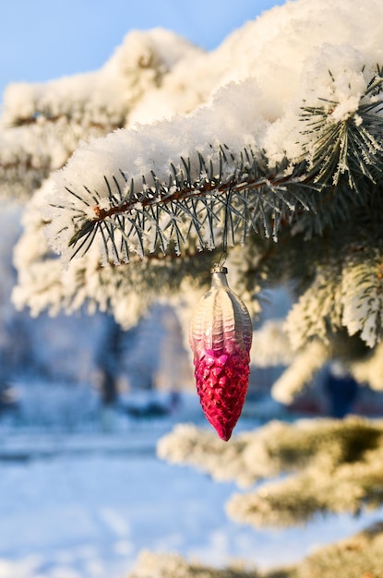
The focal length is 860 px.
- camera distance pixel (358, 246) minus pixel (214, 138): 13 centimeters
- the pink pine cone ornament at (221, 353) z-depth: 46 centimeters
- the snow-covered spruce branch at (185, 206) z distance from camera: 45 centimeters
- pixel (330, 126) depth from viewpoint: 44 centimeters
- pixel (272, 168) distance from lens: 47 centimeters
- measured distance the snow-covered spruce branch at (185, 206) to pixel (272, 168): 6 centimeters
